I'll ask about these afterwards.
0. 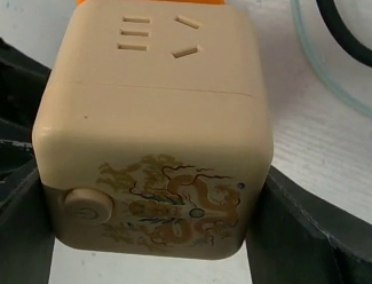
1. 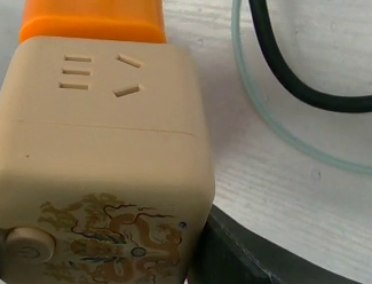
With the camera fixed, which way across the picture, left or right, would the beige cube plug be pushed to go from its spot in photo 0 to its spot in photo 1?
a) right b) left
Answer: b) left
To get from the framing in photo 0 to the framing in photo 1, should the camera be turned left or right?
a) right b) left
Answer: a) right
